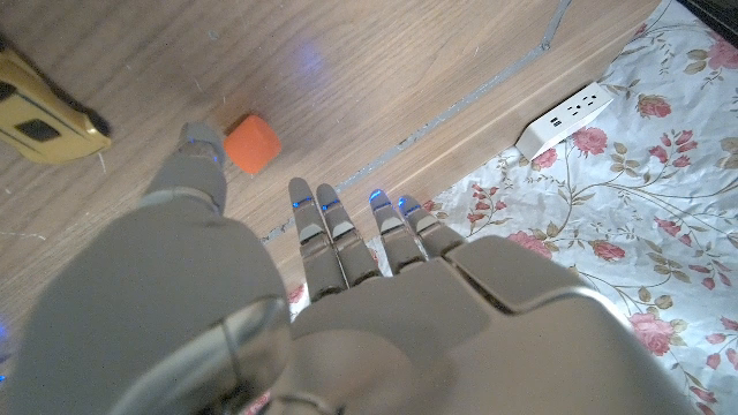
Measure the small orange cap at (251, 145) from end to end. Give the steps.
True span ~ 3.0 cm
Edges: (234, 163), (269, 128)
Span in pixels = sqrt((269 - 234)**2 + (163 - 128)**2) = 49 px
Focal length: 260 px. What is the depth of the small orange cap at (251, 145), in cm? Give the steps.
Depth = focal length * true span / span in pixels = 260 * 3.0 / 49 = 15.9 cm
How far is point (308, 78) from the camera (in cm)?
16.9
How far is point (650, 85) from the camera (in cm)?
45.3
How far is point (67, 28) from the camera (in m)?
0.10
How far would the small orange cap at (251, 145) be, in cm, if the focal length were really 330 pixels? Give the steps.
Depth = focal length * true span / span in pixels = 330 * 3.0 / 49 = 20.2 cm
